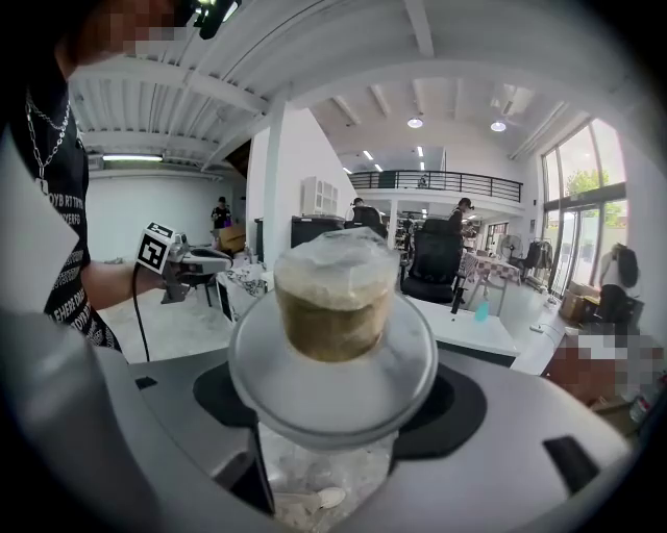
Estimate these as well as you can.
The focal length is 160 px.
Pixel (383, 156) to pixel (337, 126), how far, in meters?
2.63

Find the depth of pixel (406, 152). Give it in meters.
6.29

Is pixel (316, 189) set back farther from the camera than pixel (383, 156)?
no

Estimate the distance that separates pixel (467, 193) and pixel (297, 213). Give it in meters.
6.48

Quick one: depth of pixel (467, 193), in meters?
4.82

What's the distance from my viewpoint to pixel (375, 149), in meters?
6.15

Now determine: pixel (297, 213) or pixel (337, 126), which is farther from the camera?
pixel (337, 126)

